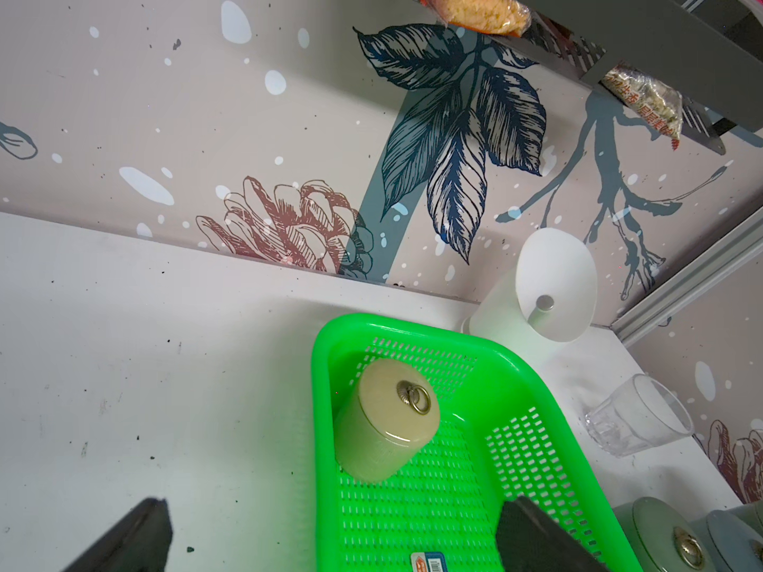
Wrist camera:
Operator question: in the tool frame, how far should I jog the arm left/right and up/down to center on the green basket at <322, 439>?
1.0 centimeters left / 10.3 centimeters down.
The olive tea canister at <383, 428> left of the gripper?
No.
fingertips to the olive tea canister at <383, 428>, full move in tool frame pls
3.7 centimeters right / 11.5 centimeters down / 14.6 centimeters forward.
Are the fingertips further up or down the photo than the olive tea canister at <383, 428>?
Down.
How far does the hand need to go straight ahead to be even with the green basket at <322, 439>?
12.5 centimeters.
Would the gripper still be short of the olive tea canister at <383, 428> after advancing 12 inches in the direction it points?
No.
